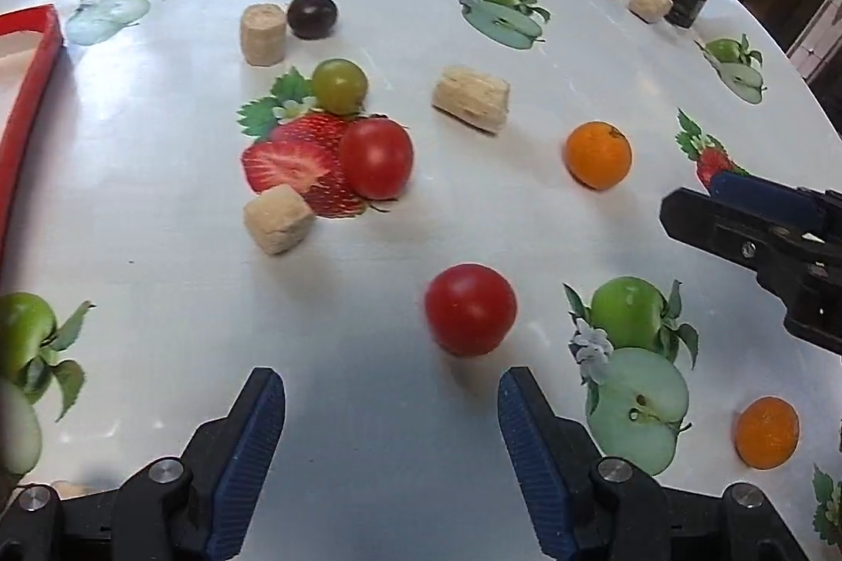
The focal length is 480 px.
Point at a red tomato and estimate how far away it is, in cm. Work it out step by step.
Location: (470, 309)
Endpoints: (450, 267), (492, 351)
Span in pixels = √((492 - 450)² + (351 - 267)²) = 94 px
Physical span ≈ 3.3 cm
Depth = focal length × physical span / span in pixels = 480 × 3.3 / 94 = 16.9 cm
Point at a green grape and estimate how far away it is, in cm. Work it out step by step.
Location: (339, 86)
Endpoints: (311, 78), (366, 95)
Span in pixels = √((366 - 311)² + (95 - 78)²) = 58 px
Physical span ≈ 2.7 cm
Depth = focal length × physical span / span in pixels = 480 × 2.7 / 58 = 22.3 cm
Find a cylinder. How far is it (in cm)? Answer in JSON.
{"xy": [470, 97], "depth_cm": 21.7}
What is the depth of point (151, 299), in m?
0.162
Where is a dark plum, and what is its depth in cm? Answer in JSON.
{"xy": [312, 15], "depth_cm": 23.4}
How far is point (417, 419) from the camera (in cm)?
15.9
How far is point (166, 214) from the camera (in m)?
0.181
